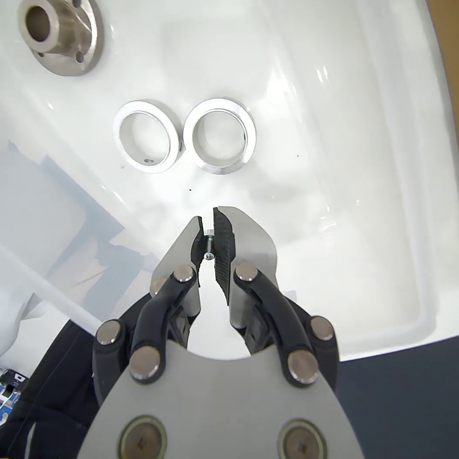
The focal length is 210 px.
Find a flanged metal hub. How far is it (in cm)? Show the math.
Location: (61, 33)
Edge pixels: (22, 38), (104, 38)
Apparent size = 104 − 22 = 82 px
True size ≈ 4.6 cm
Distance = focal length × true size / apparent size = 210 × 4.6 / 82 = 11.8 cm
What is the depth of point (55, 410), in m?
0.57
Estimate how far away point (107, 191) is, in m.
0.19
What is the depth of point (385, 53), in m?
0.11
